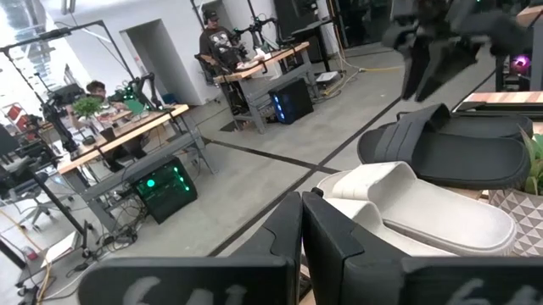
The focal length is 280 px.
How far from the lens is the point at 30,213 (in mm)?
3140

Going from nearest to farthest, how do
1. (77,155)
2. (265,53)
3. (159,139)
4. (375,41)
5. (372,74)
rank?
(77,155) < (159,139) < (265,53) < (372,74) < (375,41)

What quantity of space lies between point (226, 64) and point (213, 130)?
128.5 centimetres

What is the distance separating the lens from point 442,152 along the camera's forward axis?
414mm

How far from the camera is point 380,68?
14.118ft

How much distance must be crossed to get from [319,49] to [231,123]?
2.01m

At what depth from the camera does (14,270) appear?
249.6 cm

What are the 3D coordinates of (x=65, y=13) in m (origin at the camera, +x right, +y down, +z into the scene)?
(-3.066, -2.091, 3.997)

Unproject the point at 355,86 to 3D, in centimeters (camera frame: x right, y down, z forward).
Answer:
(118.4, -99.5, 398.8)

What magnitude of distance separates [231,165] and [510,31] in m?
3.01

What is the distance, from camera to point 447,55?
341 millimetres

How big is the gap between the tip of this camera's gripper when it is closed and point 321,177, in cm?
227.0

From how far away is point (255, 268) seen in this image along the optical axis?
0.116 feet

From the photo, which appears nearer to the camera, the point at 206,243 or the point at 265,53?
the point at 206,243

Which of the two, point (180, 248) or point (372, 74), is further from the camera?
point (372, 74)

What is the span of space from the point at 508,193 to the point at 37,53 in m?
4.47

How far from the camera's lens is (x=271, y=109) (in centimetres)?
382.1

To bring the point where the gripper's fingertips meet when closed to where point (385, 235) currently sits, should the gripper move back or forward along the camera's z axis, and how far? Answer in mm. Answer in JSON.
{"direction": "forward", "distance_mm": 228}

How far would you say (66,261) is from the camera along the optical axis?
101.44 inches

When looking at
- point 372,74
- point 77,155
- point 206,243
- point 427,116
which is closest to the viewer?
point 427,116

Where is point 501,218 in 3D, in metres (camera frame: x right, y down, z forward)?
(0.250, 0.069, 0.299)

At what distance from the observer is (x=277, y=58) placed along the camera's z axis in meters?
3.47

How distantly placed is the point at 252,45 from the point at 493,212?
3793 mm

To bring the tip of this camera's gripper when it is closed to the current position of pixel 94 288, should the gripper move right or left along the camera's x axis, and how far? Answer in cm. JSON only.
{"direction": "left", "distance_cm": 3.4}

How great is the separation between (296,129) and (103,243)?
7.853 ft

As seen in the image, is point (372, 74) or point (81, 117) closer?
point (81, 117)

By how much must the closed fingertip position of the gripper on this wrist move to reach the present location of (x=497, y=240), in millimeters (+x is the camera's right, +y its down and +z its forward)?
(218, 68, 168)
